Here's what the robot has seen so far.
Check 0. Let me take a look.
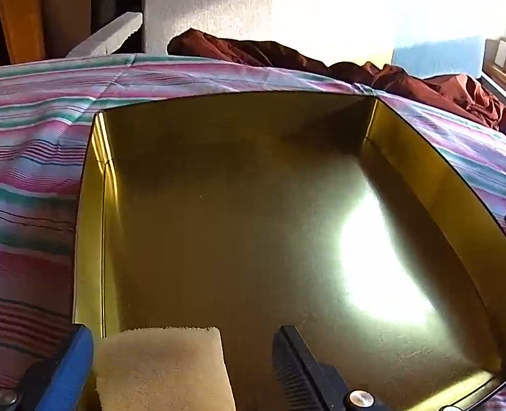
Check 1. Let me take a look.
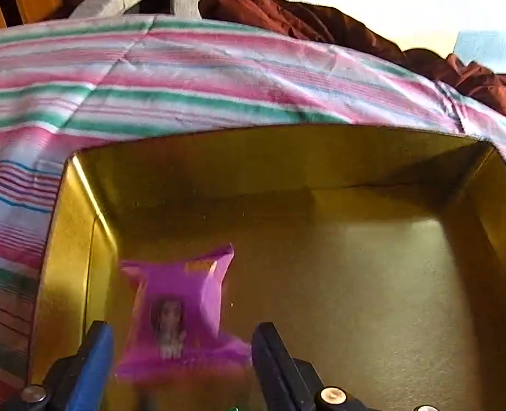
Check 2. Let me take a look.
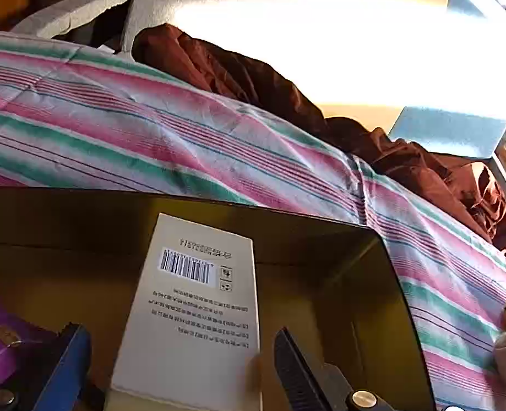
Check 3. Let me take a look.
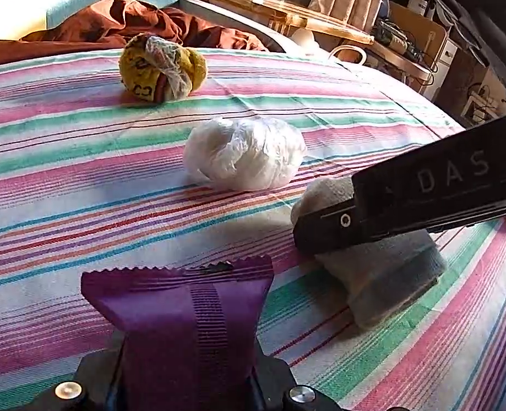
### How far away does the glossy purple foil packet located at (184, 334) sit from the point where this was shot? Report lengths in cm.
The glossy purple foil packet located at (184, 334) appears at a camera distance of 8.1 centimeters.

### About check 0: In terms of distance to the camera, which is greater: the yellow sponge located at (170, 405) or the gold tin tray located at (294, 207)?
Comparing how far the yellow sponge located at (170, 405) and the gold tin tray located at (294, 207) are from the camera, the farther is the gold tin tray.

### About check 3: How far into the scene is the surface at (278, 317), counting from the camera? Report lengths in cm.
From the lens, the surface at (278, 317) is about 13.8 centimeters away.

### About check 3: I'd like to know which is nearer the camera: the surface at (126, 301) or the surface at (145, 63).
Between the surface at (126, 301) and the surface at (145, 63), the one more in the foreground is the surface at (126, 301).

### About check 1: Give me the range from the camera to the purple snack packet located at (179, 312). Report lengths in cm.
The purple snack packet located at (179, 312) lies at roughly 12.9 centimeters from the camera.

